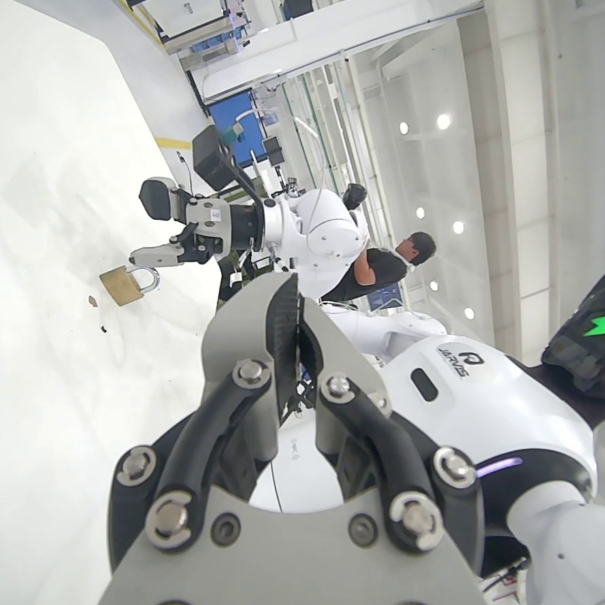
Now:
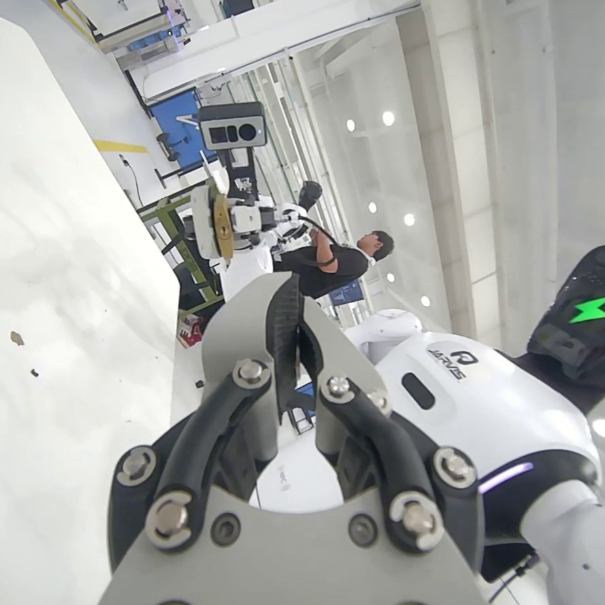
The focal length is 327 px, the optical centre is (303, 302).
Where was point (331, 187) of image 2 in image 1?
[379, 190]
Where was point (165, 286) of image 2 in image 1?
[204, 277]
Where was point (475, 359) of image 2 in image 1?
[481, 360]
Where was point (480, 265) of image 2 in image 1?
[532, 280]
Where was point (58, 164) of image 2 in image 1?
[127, 162]
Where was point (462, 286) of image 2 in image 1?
[509, 300]
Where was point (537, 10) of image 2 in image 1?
out of view
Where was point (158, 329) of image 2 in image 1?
[198, 316]
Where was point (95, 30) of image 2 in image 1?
[162, 32]
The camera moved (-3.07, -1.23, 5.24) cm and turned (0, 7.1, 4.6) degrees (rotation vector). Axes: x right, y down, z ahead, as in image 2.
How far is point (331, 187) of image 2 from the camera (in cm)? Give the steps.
In image 1: (379, 190)
Lens distortion: small
Corrected for the turn = (379, 190) rotated by (0, -7.1, -4.6) degrees = (328, 188)
Parallax in x = 328 - 331 = -3 px, too small to triangulate
Estimated depth ~ 579.4 cm
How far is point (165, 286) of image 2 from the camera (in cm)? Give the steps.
In image 1: (204, 277)
Lens distortion: small
Corrected for the turn = (204, 277) rotated by (0, -7.1, -4.6) degrees = (156, 286)
Parallax in x = 156 - 165 = -9 px, too small to triangulate
Estimated depth ~ 73.2 cm
